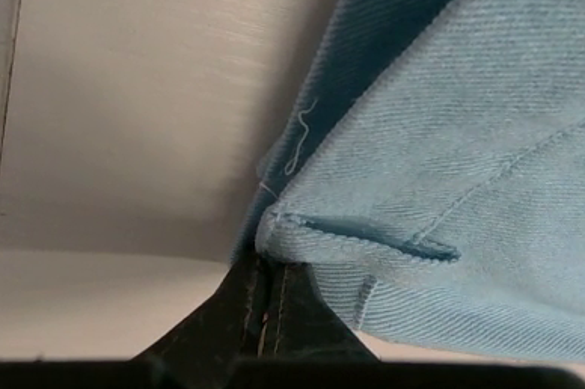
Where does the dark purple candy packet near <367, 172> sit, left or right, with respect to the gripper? I don't see a dark purple candy packet.
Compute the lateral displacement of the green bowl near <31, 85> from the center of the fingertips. I don't see a green bowl.
